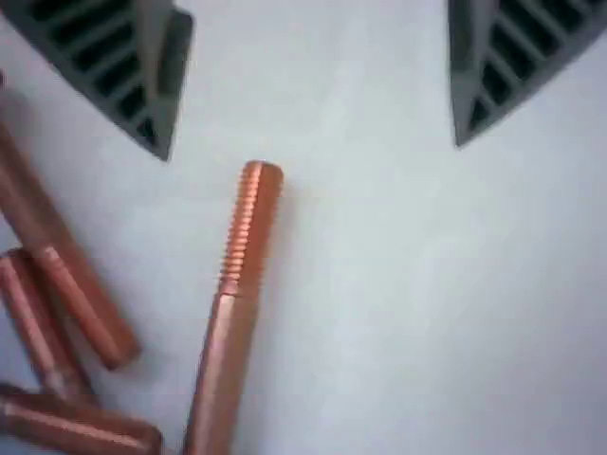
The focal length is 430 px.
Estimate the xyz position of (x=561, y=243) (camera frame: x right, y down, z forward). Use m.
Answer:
(0.125, 0.008, 0.208)

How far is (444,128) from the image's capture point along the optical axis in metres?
0.209

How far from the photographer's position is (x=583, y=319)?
20.9cm

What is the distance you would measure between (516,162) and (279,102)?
0.390 ft

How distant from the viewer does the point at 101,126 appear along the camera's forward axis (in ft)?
0.698

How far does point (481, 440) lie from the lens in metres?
0.215

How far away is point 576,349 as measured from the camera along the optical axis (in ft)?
0.689

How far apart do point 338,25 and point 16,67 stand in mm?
160

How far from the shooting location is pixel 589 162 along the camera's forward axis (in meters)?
0.205

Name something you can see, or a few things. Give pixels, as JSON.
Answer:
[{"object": "bolt", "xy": [249, 227]}]

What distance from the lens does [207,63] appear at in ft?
0.690

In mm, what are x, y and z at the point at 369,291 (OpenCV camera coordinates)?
(33, 32, 215)

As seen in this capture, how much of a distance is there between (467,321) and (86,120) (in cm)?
21.3

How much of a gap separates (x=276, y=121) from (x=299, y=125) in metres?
0.011

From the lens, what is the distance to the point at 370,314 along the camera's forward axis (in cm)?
21.5
